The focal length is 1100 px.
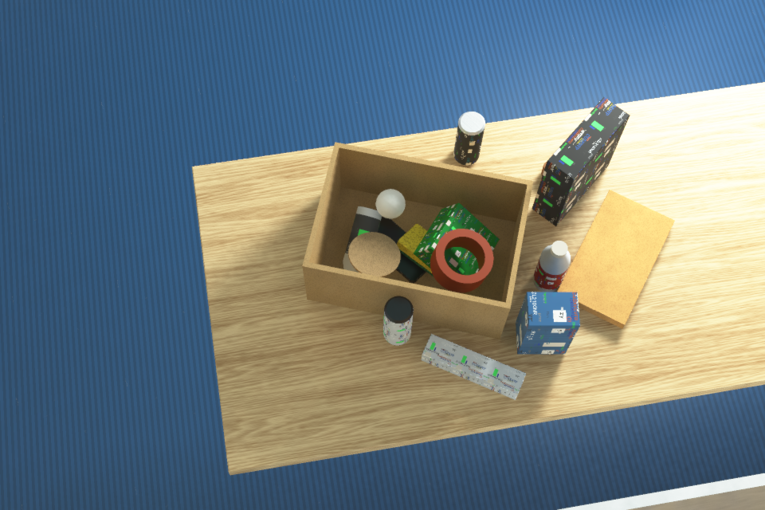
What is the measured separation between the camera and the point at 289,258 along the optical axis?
2170mm

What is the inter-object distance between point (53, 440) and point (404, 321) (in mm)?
1228

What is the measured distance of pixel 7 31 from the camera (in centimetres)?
325.2

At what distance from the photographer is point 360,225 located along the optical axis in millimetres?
2112

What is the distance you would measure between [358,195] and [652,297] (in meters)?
0.614

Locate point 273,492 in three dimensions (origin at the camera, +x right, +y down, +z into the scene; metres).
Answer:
(-0.270, 0.591, 2.731)

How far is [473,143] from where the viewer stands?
216.8 centimetres

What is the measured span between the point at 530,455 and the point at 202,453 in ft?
2.709

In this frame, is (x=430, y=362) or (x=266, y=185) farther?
(x=266, y=185)

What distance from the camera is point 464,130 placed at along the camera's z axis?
84.05 inches

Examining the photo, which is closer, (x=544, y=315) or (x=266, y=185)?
(x=544, y=315)

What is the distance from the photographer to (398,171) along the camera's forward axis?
6.932 feet

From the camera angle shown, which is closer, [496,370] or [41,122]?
[496,370]

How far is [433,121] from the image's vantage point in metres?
3.151

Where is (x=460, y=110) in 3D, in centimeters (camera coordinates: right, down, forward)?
(22.4, -41.7, 316.6)

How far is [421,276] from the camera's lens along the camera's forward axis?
7.069ft

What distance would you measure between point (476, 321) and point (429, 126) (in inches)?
47.34
